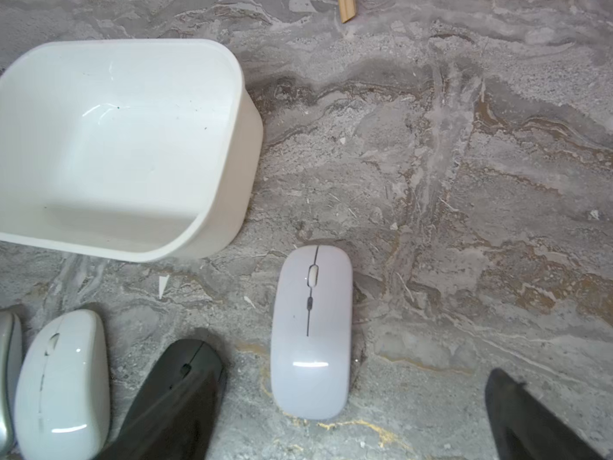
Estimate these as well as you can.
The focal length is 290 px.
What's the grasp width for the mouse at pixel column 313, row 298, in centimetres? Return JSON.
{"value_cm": 5.4}
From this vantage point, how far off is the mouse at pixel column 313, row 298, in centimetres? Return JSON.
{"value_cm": 20.5}
